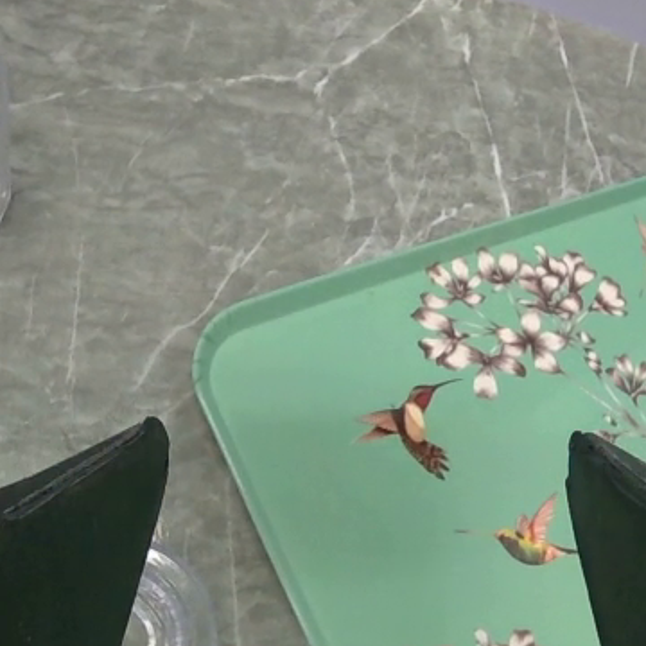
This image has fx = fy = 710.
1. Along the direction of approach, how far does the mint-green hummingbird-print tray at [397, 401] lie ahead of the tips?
174 mm
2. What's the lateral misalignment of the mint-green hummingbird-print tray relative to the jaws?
Right by 7 mm
